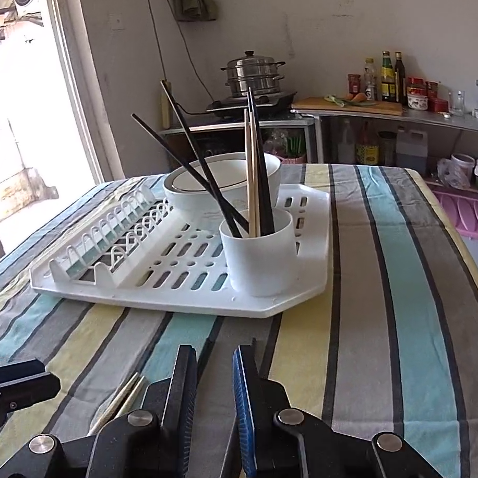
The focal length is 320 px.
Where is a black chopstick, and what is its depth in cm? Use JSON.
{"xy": [241, 220], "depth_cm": 30.6}
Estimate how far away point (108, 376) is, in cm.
25.9
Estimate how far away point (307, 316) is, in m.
0.276
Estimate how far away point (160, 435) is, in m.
0.075
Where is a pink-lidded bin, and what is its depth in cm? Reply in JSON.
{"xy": [470, 213], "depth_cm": 102.7}
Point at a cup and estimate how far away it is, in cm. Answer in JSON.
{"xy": [261, 265], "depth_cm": 27.3}
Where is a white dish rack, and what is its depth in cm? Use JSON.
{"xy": [140, 255], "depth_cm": 39.5}
